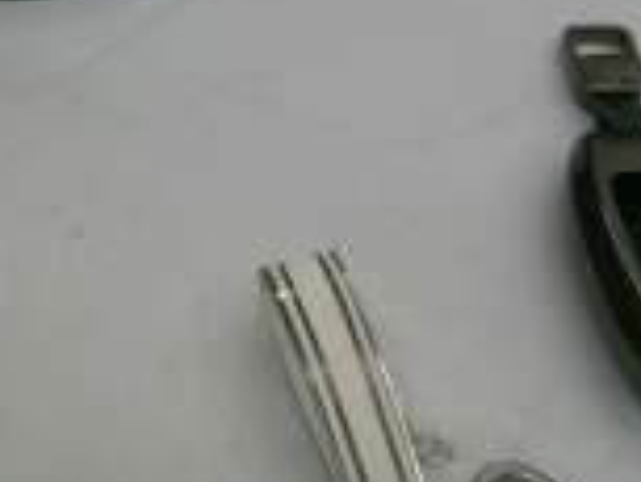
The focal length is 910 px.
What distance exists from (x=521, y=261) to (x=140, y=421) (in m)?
0.102

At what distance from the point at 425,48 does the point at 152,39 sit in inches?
3.67

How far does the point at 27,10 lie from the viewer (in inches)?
13.10

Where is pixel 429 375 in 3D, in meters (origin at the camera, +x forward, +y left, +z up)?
(0.207, -0.024, -0.030)

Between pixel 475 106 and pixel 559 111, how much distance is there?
2.4 cm

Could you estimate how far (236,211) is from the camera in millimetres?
247

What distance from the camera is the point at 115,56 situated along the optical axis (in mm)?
307

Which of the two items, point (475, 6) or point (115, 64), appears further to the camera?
point (475, 6)

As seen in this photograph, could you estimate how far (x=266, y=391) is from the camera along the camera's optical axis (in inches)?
8.02

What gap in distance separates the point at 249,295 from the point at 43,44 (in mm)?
146

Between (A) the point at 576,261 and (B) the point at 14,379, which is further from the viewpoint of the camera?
(A) the point at 576,261

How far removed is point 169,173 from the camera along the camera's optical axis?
0.260m

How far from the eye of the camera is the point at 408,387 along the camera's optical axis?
204 mm

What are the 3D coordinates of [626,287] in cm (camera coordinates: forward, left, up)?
(20.4, -6.6, -1.0)

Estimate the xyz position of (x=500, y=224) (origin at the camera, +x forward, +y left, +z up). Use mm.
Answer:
(243, -46, 4)

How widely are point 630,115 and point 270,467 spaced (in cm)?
13.9

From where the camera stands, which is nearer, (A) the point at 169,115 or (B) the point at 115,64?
(A) the point at 169,115

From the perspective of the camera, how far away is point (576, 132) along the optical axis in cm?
27.1

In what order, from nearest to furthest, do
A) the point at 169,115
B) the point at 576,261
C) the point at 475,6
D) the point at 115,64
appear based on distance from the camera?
the point at 576,261 < the point at 169,115 < the point at 115,64 < the point at 475,6

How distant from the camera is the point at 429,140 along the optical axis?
0.882 ft

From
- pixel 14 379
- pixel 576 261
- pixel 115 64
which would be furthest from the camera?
pixel 115 64

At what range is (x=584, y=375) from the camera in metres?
0.207

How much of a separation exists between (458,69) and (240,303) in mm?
119
